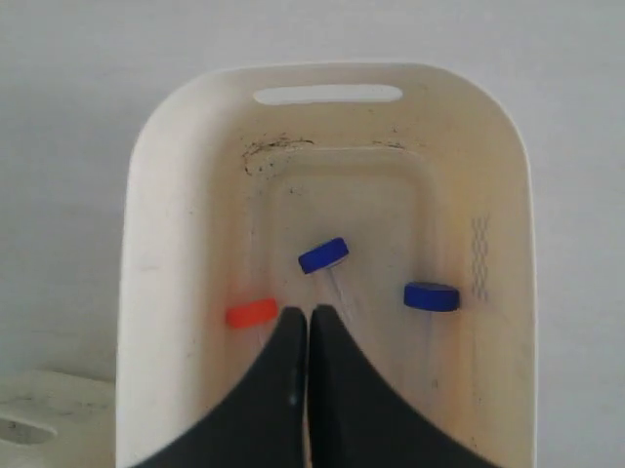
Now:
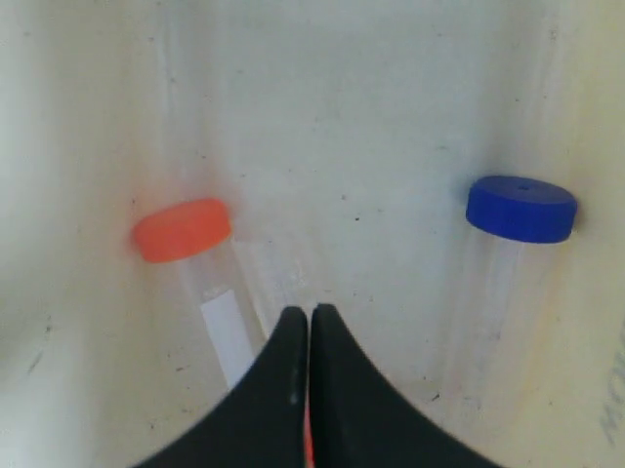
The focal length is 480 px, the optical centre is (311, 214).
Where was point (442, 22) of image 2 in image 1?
[384, 206]
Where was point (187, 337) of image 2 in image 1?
hidden
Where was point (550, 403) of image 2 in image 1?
[461, 415]
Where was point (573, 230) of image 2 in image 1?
[458, 306]
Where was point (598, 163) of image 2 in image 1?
[461, 270]
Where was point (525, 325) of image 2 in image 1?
[447, 370]
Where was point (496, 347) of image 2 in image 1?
[433, 387]
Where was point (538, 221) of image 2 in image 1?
[433, 299]
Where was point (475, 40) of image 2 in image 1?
[400, 214]
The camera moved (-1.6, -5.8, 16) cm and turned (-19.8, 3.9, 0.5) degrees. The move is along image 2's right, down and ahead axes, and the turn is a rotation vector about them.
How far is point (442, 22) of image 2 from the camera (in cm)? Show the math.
In image 1: (384, 206)
Lens distortion: small
Without the rotation = (384, 206) rotated by (19.8, -3.9, -0.5) degrees = (354, 32)
Disparity in x = 354 - 442 = -88 px
Pixels from centre = 354 - 311 = 43 px
Depth = (focal length · move right - pixels from centre · move ahead) / disparity = (480 · (-1.6) - 43 · 16) / (-88) = (-768 - 688) / (-88) = -1456 / (-88) = 16.5 cm
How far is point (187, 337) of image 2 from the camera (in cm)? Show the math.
In image 1: hidden, so can't triangulate
Depth ≈ 21.4 cm
